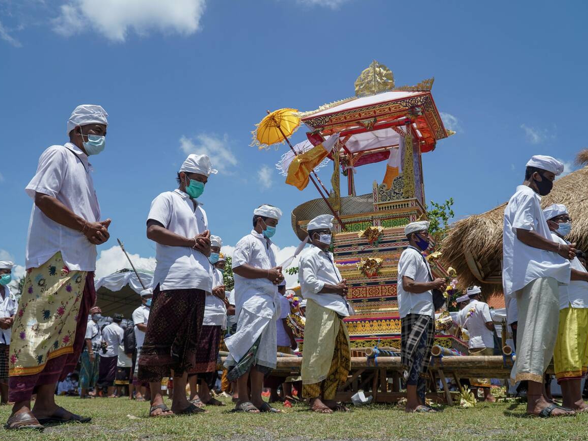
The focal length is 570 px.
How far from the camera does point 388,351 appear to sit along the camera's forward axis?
22.0ft

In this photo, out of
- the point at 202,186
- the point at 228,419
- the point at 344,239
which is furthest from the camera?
the point at 344,239

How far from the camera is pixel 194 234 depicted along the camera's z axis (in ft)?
15.2

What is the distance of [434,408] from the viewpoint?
5.66m

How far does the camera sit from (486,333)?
377 inches

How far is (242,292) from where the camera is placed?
17.7 ft

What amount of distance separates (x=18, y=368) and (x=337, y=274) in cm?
320

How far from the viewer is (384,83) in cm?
1161

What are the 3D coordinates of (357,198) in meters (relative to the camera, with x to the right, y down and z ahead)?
(1.21, -0.41, 10.84)

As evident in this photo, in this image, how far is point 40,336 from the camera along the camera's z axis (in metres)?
3.50

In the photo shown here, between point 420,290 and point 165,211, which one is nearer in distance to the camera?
point 165,211

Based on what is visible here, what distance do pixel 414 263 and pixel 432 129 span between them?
6547mm

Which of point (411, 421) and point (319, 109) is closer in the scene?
point (411, 421)

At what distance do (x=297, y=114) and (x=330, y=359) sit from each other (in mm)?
6896

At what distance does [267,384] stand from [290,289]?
336cm

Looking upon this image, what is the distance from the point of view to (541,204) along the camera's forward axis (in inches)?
473

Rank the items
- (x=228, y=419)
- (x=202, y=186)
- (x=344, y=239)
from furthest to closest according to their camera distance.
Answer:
(x=344, y=239)
(x=202, y=186)
(x=228, y=419)

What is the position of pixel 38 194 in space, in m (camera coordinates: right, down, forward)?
(-1.65, -0.17, 3.67)

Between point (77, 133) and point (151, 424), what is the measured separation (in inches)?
82.9

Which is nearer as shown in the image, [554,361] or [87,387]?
[554,361]

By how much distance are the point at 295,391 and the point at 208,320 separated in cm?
301

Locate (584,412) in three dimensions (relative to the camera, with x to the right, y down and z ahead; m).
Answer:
(2.31, 1.53, 4.53)

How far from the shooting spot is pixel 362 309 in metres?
9.11
